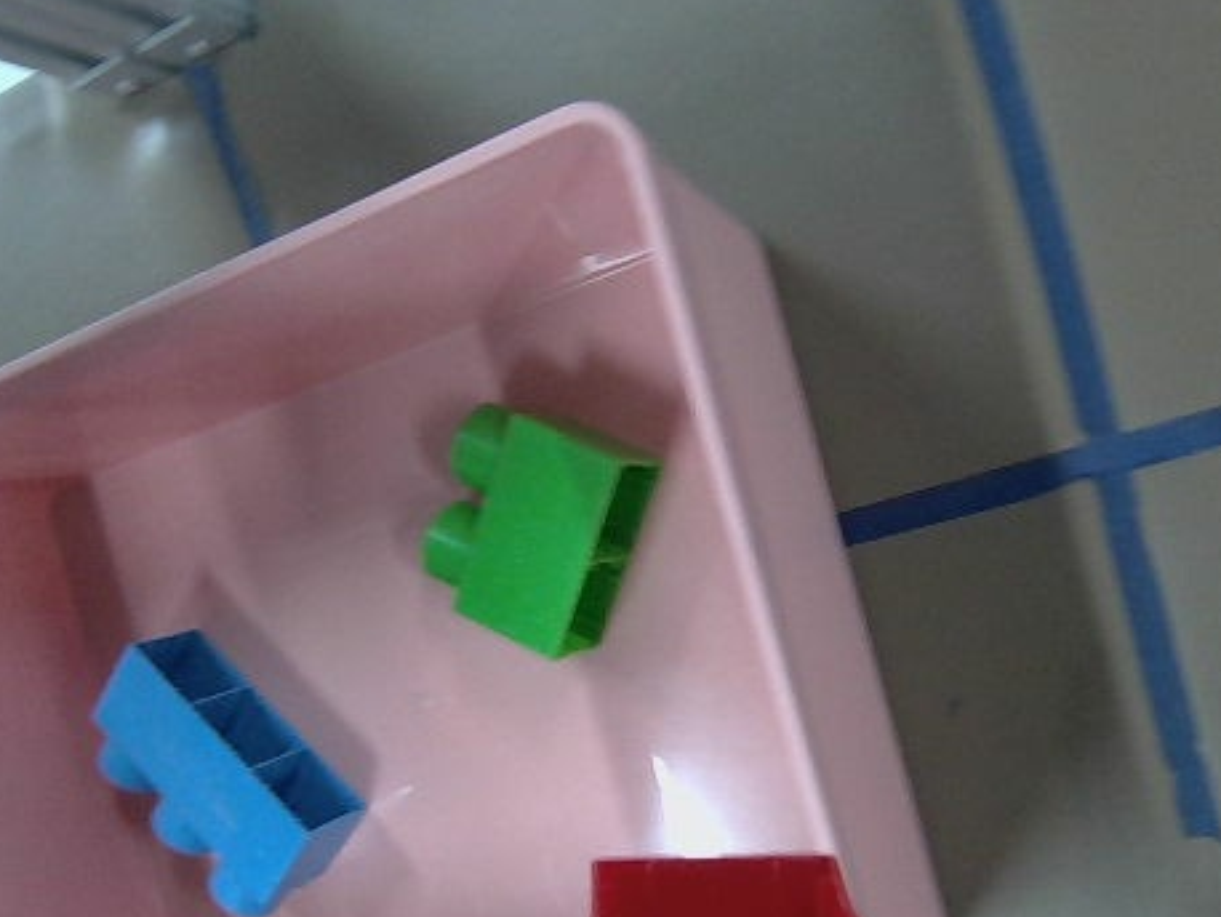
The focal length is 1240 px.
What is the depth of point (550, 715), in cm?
40.1
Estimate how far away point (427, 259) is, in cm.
32.3
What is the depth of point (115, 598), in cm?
47.3
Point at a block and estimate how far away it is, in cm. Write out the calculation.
Pixel: (251, 801)
Edge pixels: (116, 669), (313, 875)
Size in the image = √((313 − 116)² + (875 − 669)²) = 285 px
Physical size ≈ 9.9 cm
Depth = focal length × physical size / size in the image = 1240 × 9.9 / 285 = 43.1 cm
